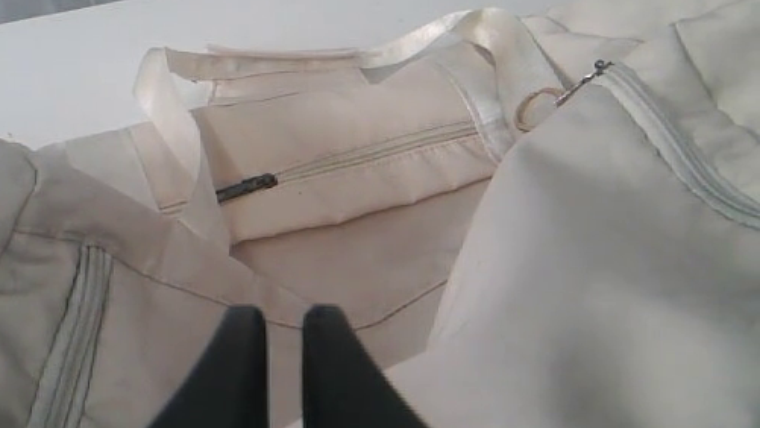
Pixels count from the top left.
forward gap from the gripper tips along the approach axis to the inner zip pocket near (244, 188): 12.0 inches
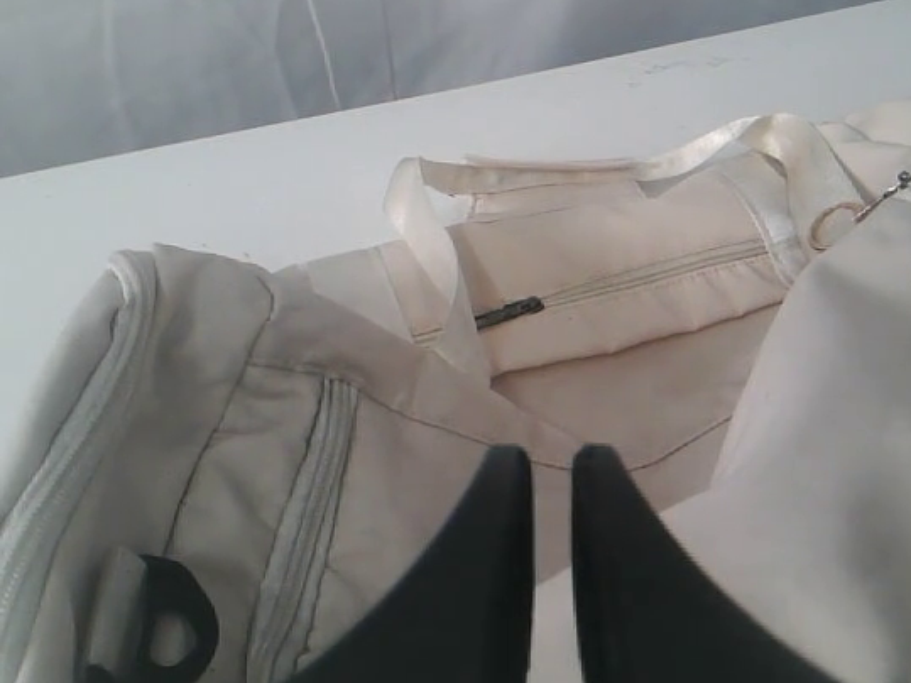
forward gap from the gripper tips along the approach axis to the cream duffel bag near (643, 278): 12.9 inches
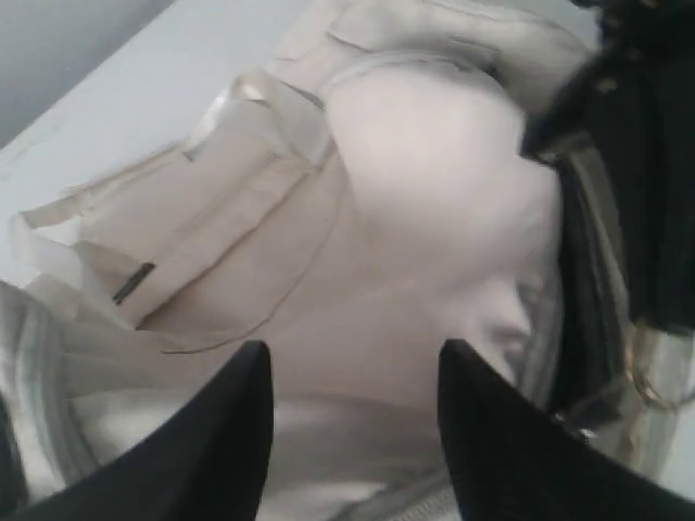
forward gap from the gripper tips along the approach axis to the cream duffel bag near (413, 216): 8.2 inches
